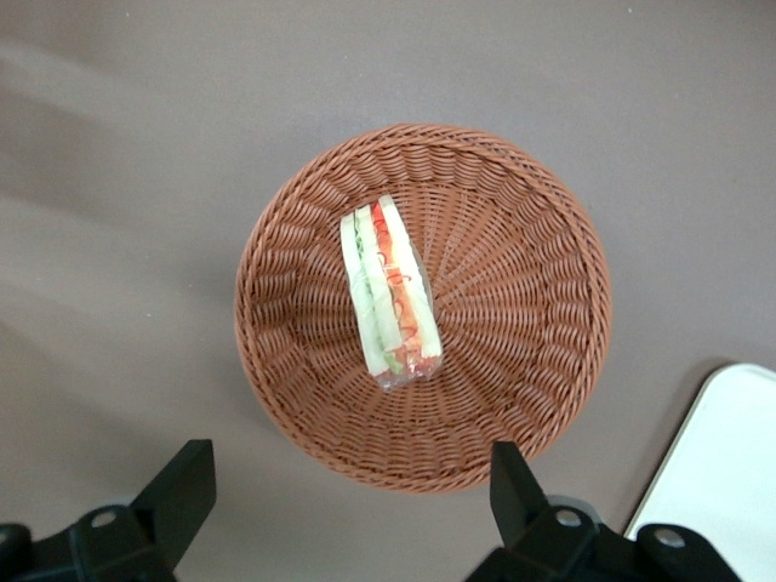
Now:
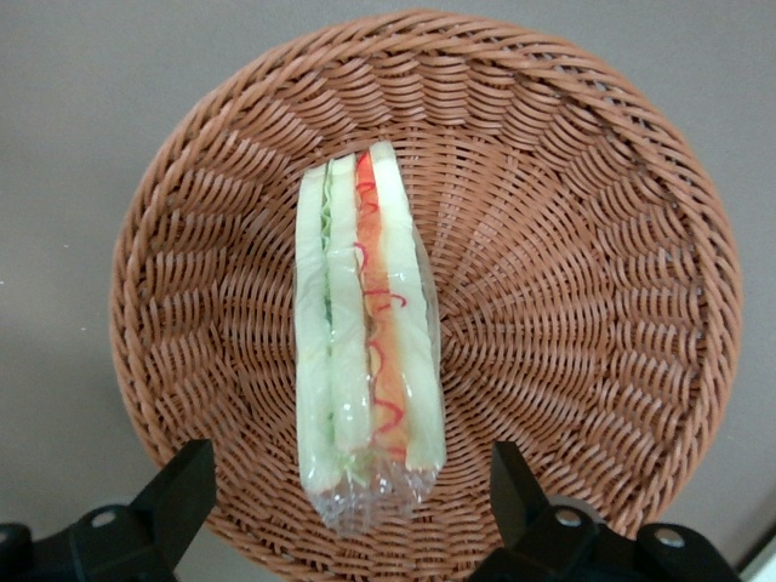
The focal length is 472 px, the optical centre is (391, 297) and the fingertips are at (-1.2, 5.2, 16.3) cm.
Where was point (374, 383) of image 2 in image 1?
[399, 320]
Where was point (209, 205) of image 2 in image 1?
[286, 245]
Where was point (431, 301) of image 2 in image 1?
[425, 280]
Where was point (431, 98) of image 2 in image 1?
[410, 167]
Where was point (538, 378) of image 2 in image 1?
[502, 329]
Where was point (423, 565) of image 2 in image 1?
[445, 462]
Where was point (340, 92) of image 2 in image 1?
[357, 171]
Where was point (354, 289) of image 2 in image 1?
[381, 276]
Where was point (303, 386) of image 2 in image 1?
[362, 326]
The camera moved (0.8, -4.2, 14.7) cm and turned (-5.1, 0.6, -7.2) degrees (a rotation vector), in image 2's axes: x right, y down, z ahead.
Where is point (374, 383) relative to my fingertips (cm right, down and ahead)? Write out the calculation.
Same point in image 1: (399, 320)
Lens distortion: small
Without the rotation = (399, 320) rotated by (5.1, -0.6, 7.2) degrees = (394, 279)
Shift in y = 279 - 383 = -104 px
Pixels from centre = 279 - 297 = -18 px
Depth = (focal length * move down - pixels from centre * move ahead) / shift = (472 * (-4.2) - (-18) * 14.7) / (-104) = (-1982.4 - (-264.6)) / (-104) = -1717.8 / (-104) = 16.5 cm
Right of the camera = (x - centre x) * depth / focal length = (374 - 391) * 16.5 / 472 = -0.6 cm
Down from the camera = (y - centre y) * depth / focal length = (383 - 297) * 16.5 / 472 = 3.0 cm
Offset = (right, down, depth) - fingertips = (-0.6, 3.0, 16.5) - (-1.2, 5.2, 16.3) = (0.6, -2.2, 0.2) cm
Between the fingers? no
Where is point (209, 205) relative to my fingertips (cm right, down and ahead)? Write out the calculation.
Same point in image 1: (286, 245)
Lens distortion: small
Without the rotation = (286, 245) rotated by (5.1, -0.6, 7.2) degrees = (289, 188)
Shift in x = 289 - 209 = 80 px
Pixels from centre = 289 - 391 = -102 px
Depth = (focal length * move right - pixels from centre * move ahead) / shift = (472 * 0.8 - (-102) * 14.7) / 80 = (377.6 - (-1499.4)) / 80 = 1877 / 80 = 23.5 cm
Right of the camera = (x - centre x) * depth / focal length = (209 - 391) * 23.5 / 472 = -9.1 cm
Down from the camera = (y - centre y) * depth / focal length = (205 - 297) * 23.5 / 472 = -4.6 cm
Offset = (right, down, depth) - fingertips = (-9.1, -4.6, 23.5) - (-1.2, 5.2, 16.3) = (-7.9, -9.8, 7.2) cm
Between the fingers? no
